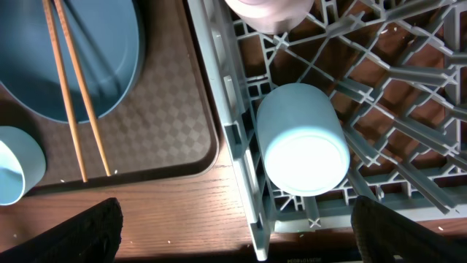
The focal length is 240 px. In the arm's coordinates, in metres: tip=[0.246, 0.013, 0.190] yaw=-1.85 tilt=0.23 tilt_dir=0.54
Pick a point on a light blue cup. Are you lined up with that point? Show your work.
Light blue cup: at (300, 134)
Going straight down, the gripper lands at: (255, 130)
Error right in the picture ≈ 0.036 m
Error up in the picture ≈ 0.009 m
Picture right, in the arm's axes = (cos(yaw), sin(yaw)) = (cos(-1.85), sin(-1.85)) = (-0.276, -0.961)
Picture up, in the arm's axes = (-sin(yaw), cos(yaw)) = (0.961, -0.276)
Move = error right × picture right + error up × picture up = 0.036 × (-0.276, -0.961) + 0.009 × (0.961, -0.276) = (-0.001, -0.037) m
Target = tip + move = (0.246, 0.013) + (-0.001, -0.037) = (0.245, -0.024) m
Distance to move = √((-0.001)² + (-0.037)²) = 0.037 m
Lined up (within 0.02 m)? 0.037 ≥ 0.02, so no
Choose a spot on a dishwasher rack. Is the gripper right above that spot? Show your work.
Dishwasher rack: at (266, 218)
Going straight down, the gripper lands at: (255, 130)
Error right in the picture ≈ 0.014 m
Error up in the picture ≈ -0.104 m
Picture right, in the arm's axes = (cos(yaw), sin(yaw)) = (cos(-1.85), sin(-1.85)) = (-0.276, -0.961)
Picture up, in the arm's axes = (-sin(yaw), cos(yaw)) = (0.961, -0.276)
Move = error right × picture right + error up × picture up = 0.014 × (-0.276, -0.961) + (-0.104) × (0.961, -0.276) = (-0.104, 0.015) m
Target = tip + move = (0.246, 0.013) + (-0.104, 0.015) = (0.142, 0.028) m
Distance to move = √((-0.104)² + 0.015²) = 0.105 m
Lined up (within 0.02 m)? 0.105 ≥ 0.02, so no
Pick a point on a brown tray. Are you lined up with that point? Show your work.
Brown tray: at (159, 134)
Going straight down, the gripper lands at: (255, 130)
Error right in the picture ≈ -0.132 m
Error up in the picture ≈ -0.032 m
Picture right, in the arm's axes = (cos(yaw), sin(yaw)) = (cos(-1.85), sin(-1.85)) = (-0.276, -0.961)
Picture up, in the arm's axes = (-sin(yaw), cos(yaw)) = (0.961, -0.276)
Move = error right × picture right + error up × picture up = -0.132 × (-0.276, -0.961) + (-0.032) × (0.961, -0.276) = (0.006, 0.136) m
Target = tip + move = (0.246, 0.013) + (0.006, 0.136) = (0.252, 0.149) m
Distance to move = √(0.006² + 0.136²) = 0.136 m
Lined up (within 0.02 m)? 0.136 ≥ 0.02, so no
